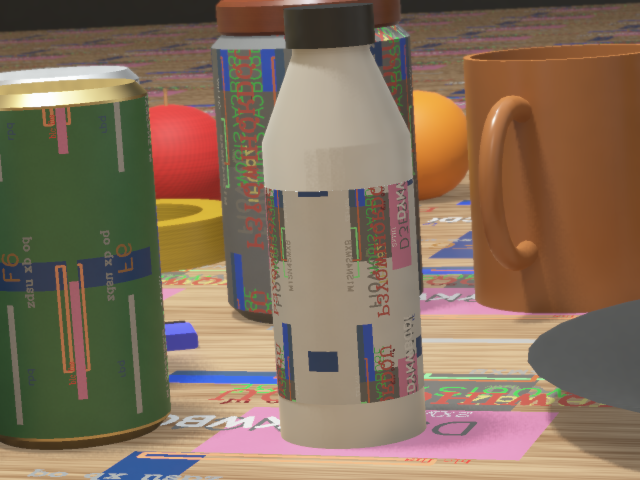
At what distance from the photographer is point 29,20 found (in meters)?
3.925

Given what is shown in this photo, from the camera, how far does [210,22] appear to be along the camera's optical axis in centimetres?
381.0

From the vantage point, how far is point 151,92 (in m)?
2.239

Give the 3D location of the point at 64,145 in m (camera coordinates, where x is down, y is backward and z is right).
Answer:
(-0.031, -0.681, -0.085)

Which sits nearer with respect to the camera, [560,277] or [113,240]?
[113,240]

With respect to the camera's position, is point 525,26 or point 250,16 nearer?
point 250,16

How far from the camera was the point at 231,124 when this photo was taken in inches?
35.00

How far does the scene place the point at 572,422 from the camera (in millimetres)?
695

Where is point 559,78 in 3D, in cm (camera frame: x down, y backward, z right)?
(-6.8, -86.6, 10.1)

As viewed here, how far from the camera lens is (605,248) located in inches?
34.55

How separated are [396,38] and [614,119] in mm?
100

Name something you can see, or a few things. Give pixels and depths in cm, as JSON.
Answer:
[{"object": "can", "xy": [79, 267], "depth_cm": 68.8}, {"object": "plug", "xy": [180, 336], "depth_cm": 85.3}]

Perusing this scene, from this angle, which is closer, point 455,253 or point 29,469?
point 29,469

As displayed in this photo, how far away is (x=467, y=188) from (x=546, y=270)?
1.388 feet

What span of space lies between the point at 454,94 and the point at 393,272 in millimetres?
1321

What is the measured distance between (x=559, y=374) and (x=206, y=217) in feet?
1.357

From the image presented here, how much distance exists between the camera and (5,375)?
0.699m

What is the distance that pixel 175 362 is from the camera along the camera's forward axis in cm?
83.1
